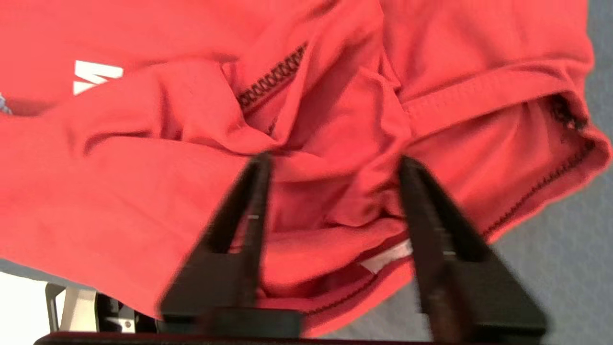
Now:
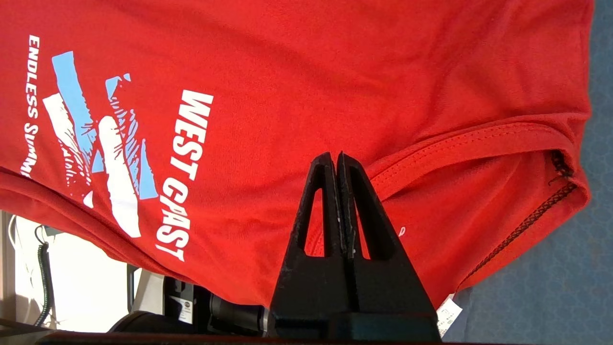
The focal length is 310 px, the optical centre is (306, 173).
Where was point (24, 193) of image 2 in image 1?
out of view
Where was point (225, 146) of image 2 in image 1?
hidden
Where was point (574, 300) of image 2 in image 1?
[568, 278]
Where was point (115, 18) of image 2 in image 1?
out of view
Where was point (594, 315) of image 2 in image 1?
[587, 290]
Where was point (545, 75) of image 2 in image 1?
[544, 18]
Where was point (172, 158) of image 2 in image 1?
hidden
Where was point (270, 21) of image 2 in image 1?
out of view
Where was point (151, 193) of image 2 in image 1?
hidden
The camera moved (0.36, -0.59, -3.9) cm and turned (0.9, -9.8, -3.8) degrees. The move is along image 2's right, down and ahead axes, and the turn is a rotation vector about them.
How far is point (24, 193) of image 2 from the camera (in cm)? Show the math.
Same point in image 1: out of view, so can't triangulate
Estimated depth ≈ 27.9 cm
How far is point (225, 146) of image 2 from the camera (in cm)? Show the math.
Same point in image 1: hidden, so can't triangulate
Estimated depth ≈ 20.7 cm
